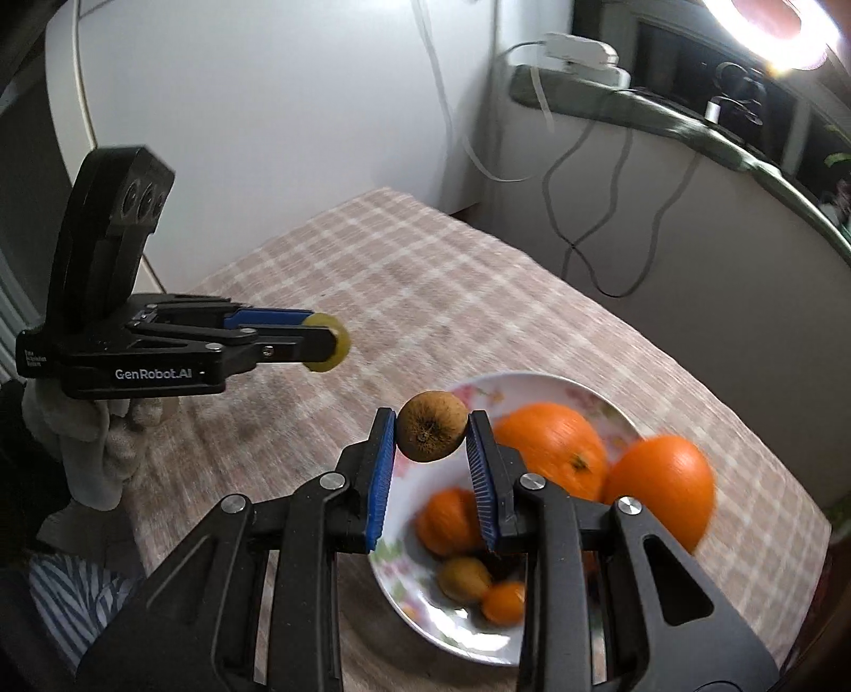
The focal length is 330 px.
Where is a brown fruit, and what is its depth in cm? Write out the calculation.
Position in the image: (432, 421)
Edge pixels: (395, 426), (466, 426)
Apparent size = 466 - 395 = 71 px
Physical size ≈ 2.5 cm
Distance = focal length × physical size / apparent size = 330 × 2.5 / 71 = 11.6 cm
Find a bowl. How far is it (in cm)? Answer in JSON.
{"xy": [406, 568], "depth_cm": 13.8}
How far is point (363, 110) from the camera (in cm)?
37.1
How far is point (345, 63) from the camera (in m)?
0.303
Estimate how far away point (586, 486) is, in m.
0.129
